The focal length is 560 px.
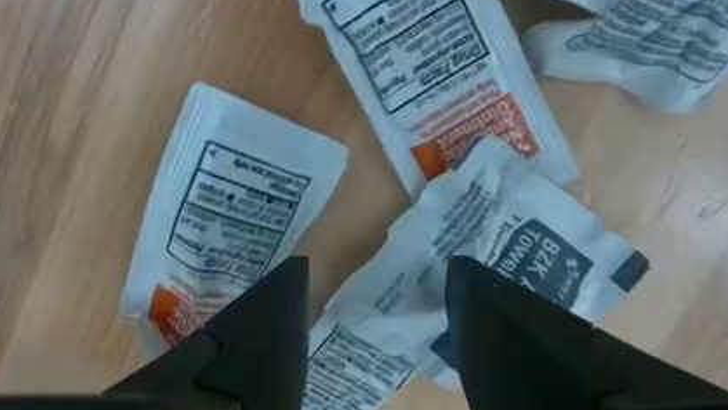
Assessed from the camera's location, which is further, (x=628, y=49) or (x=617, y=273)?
(x=617, y=273)

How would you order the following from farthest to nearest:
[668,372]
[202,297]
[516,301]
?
[202,297] > [516,301] > [668,372]

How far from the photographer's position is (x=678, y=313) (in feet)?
0.44

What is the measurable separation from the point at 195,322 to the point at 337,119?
4.9cm

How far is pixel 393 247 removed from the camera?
11.2cm

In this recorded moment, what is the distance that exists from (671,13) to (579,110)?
0.89 inches

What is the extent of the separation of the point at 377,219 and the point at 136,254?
0.05 m

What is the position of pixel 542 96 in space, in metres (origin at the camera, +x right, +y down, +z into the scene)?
(0.034, -0.021, 0.108)

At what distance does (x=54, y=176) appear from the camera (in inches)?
3.88

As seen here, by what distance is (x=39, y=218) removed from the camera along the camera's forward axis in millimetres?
101

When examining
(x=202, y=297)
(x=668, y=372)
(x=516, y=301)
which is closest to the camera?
(x=668, y=372)

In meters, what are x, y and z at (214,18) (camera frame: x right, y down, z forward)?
(-0.025, -0.032, 0.094)

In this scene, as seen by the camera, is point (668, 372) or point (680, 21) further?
point (680, 21)

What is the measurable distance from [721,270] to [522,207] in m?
0.05

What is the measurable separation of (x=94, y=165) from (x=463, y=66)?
69 millimetres

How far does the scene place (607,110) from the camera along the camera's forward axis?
0.370 ft

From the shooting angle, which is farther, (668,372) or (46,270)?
(46,270)

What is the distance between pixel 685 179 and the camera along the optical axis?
12.1 cm

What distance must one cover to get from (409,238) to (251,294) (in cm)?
3.7

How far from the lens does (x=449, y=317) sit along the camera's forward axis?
0.11 meters

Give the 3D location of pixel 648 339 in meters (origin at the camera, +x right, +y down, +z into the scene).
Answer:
(0.066, 0.031, 0.135)

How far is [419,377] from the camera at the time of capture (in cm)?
12.8

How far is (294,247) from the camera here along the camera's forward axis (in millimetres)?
111
